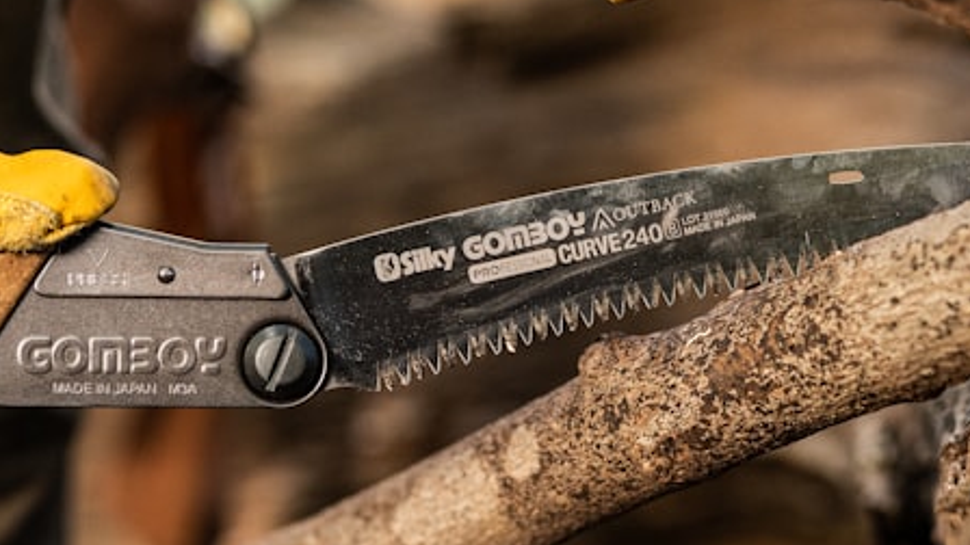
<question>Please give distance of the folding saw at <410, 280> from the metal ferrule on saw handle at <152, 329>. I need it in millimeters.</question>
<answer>77 millimeters</answer>
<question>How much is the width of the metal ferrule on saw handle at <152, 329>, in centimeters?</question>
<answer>5.0 centimeters</answer>
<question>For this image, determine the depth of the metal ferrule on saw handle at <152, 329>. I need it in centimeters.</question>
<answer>49.1 centimeters</answer>
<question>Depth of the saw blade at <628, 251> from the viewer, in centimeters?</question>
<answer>49.2 centimeters</answer>
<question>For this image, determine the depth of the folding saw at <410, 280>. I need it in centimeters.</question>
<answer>50.2 centimeters</answer>
